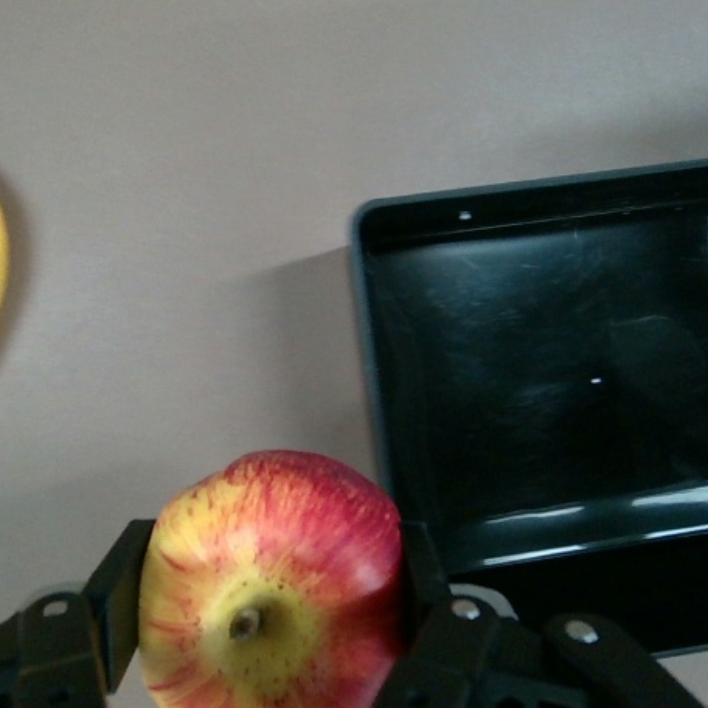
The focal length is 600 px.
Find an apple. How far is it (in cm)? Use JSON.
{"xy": [272, 575], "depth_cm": 13.0}
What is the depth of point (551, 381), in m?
0.387
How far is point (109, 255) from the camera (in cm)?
37.2
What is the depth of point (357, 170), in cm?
37.5
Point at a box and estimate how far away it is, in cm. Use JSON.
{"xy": [583, 342], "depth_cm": 38.7}
